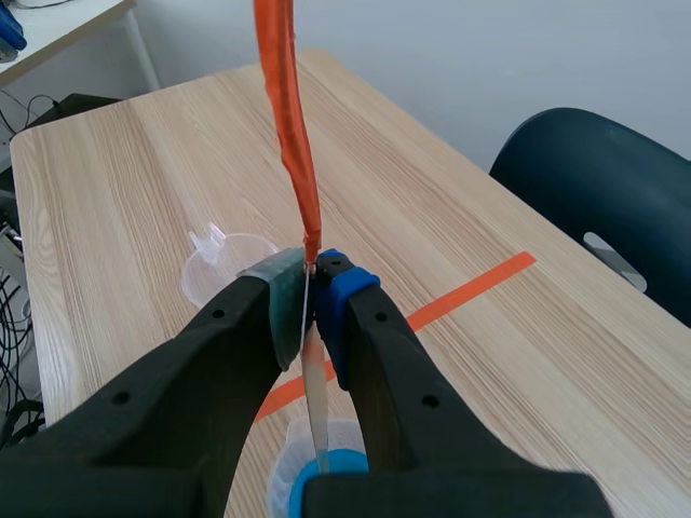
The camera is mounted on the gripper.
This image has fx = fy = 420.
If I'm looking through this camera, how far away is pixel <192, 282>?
40.9 centimeters
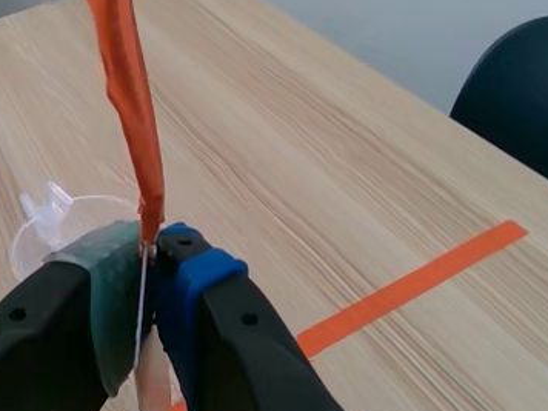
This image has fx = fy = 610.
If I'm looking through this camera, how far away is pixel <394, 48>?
115.1 centimeters
